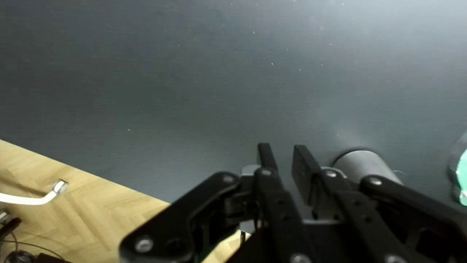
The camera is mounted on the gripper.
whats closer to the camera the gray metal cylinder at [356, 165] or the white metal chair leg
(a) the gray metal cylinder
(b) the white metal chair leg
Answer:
a
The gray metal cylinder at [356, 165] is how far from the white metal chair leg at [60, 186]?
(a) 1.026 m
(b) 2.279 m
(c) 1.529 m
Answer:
c
